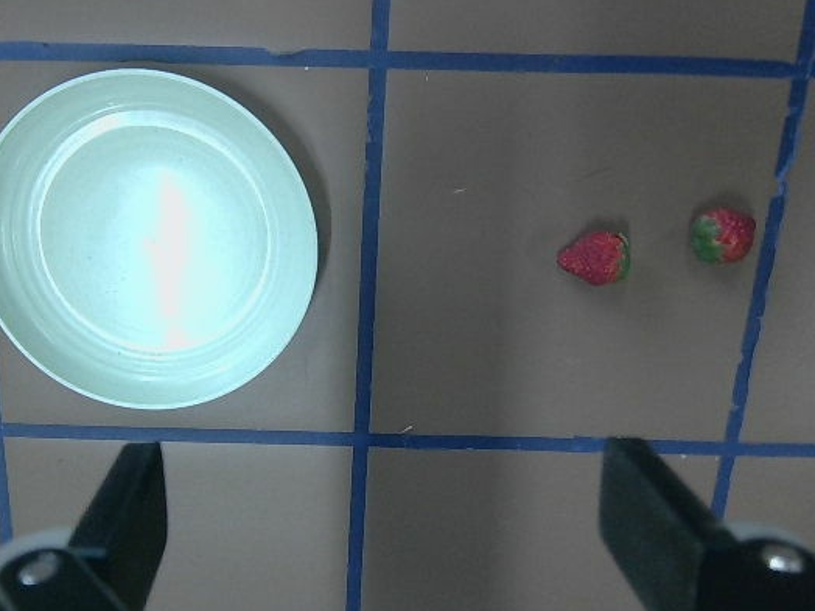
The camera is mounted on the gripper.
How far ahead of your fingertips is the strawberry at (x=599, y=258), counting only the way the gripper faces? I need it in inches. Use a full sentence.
In the gripper's forward direction, the gap from the tips to the strawberry at (x=599, y=258) measures 10.2 in.
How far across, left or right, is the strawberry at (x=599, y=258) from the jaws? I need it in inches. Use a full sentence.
The arm's lateral step to align the jaws with the strawberry at (x=599, y=258) is 5.3 in right.
